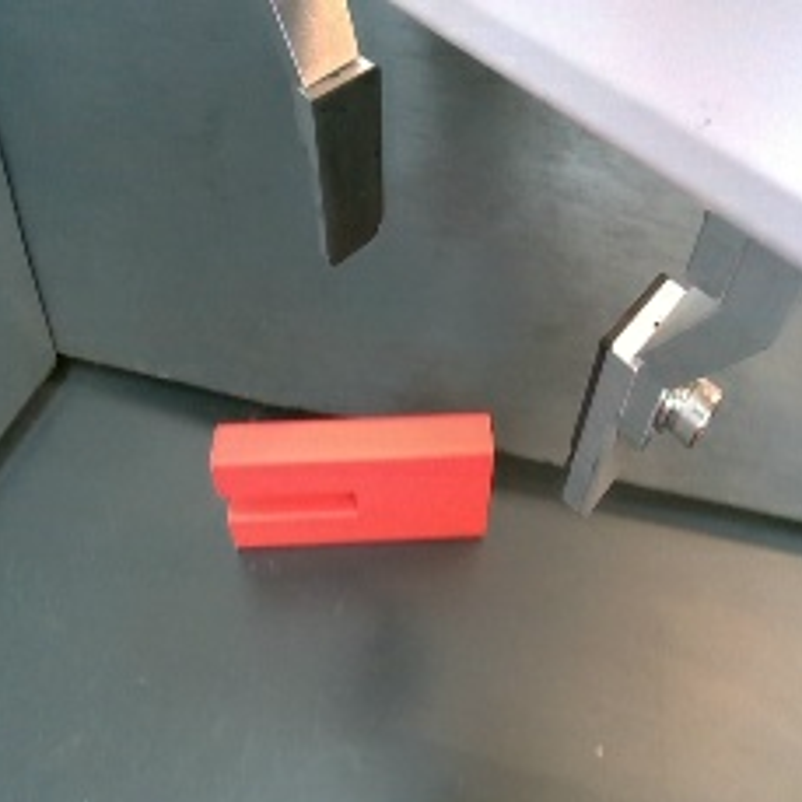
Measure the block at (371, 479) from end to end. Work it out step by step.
True span ≈ 9.9 cm
Edge pixels: (215, 486), (492, 474)
Span in pixels = √((492 - 215)² + (486 - 474)²) = 277 px
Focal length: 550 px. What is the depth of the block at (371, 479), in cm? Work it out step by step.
Depth = focal length × true span / span in pixels = 550 × 9.9 / 277 = 19.7 cm
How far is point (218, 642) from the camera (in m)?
0.200
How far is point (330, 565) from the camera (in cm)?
21.7
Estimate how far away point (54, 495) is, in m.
0.232
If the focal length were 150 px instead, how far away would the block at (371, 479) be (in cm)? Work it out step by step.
Depth = focal length × true span / span in pixels = 150 × 9.9 / 277 = 5.4 cm
